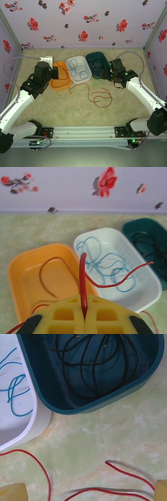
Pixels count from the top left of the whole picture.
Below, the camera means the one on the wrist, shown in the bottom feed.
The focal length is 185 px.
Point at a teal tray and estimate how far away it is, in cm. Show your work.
Pixel: (90, 406)
Opposite edges: (25, 359), (161, 359)
Size in pixels = 161 - 25 = 136 px
True size ≈ 17.3 cm
Depth = focal length * true size / size in pixels = 185 * 17.3 / 136 = 23.5 cm
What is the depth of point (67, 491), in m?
0.28
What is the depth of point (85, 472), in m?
0.27
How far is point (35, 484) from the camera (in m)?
0.29
